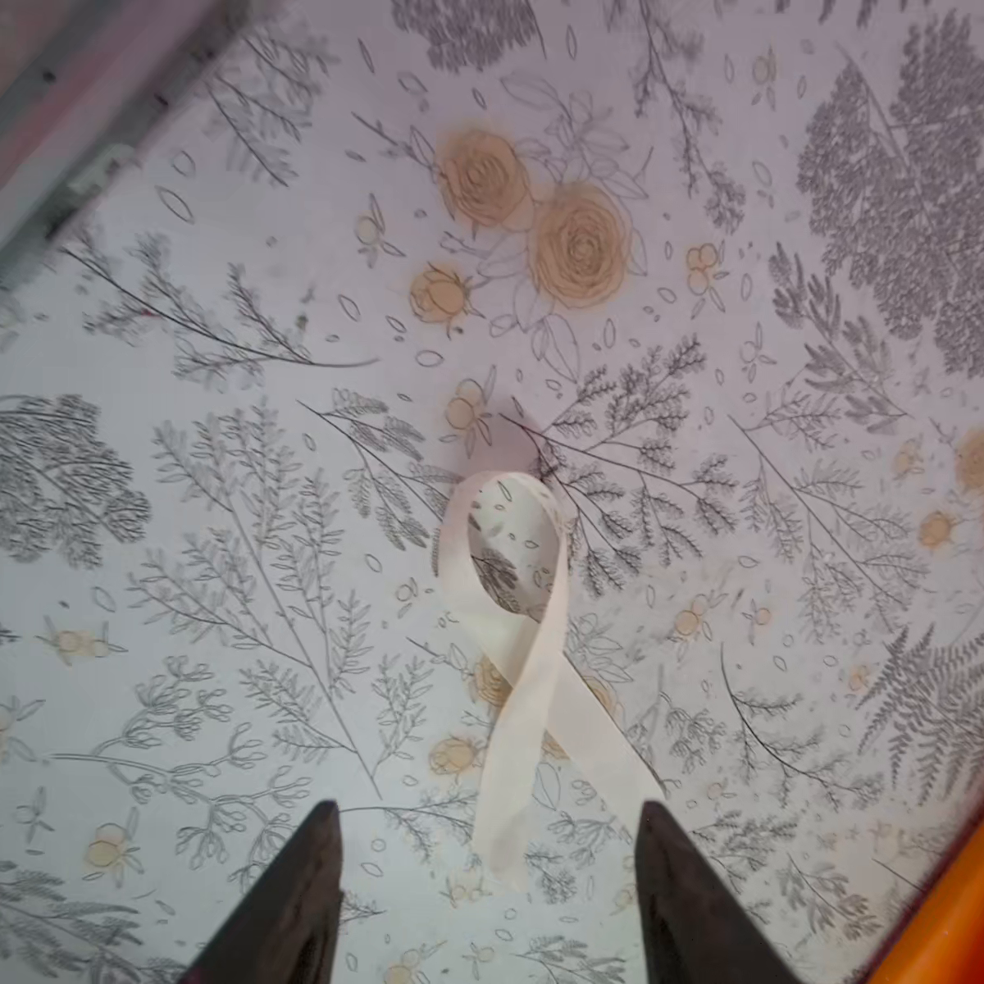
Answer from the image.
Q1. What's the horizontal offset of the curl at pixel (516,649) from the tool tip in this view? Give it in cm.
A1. right by 1.2 centimetres

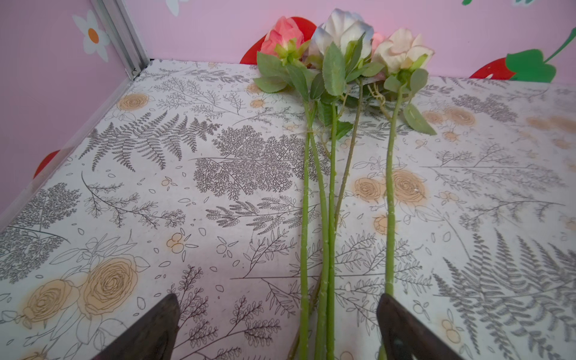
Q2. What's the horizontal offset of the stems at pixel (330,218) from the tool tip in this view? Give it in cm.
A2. right by 4.8 centimetres

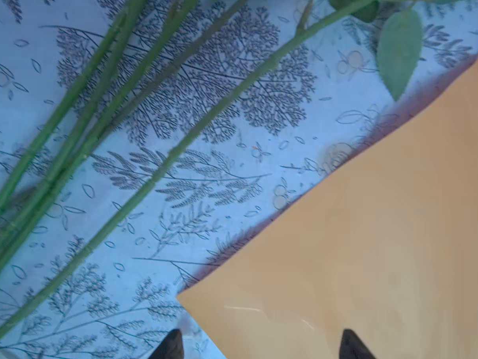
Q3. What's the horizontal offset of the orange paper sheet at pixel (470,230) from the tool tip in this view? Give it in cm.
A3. right by 17.9 centimetres

